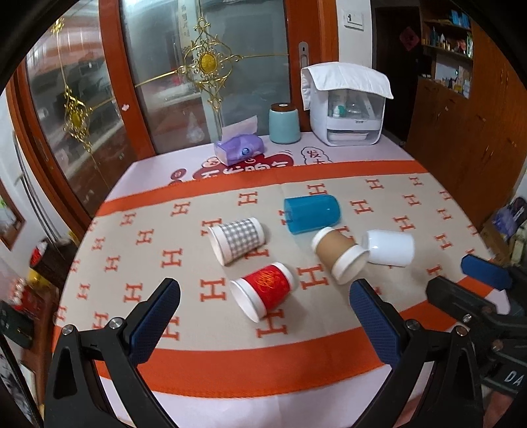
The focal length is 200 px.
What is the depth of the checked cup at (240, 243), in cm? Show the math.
Real size ≈ 6.1 cm
Endpoints: (231, 222), (245, 255)
Apparent size = sqrt((245 - 231)^2 + (255 - 222)^2) = 36 px
Distance from the camera = focal length * real size / apparent size = 200 * 6.1 / 36 = 33.9 cm
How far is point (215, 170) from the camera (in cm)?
59.5
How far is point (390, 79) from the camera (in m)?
1.98
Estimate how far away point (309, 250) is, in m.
0.37
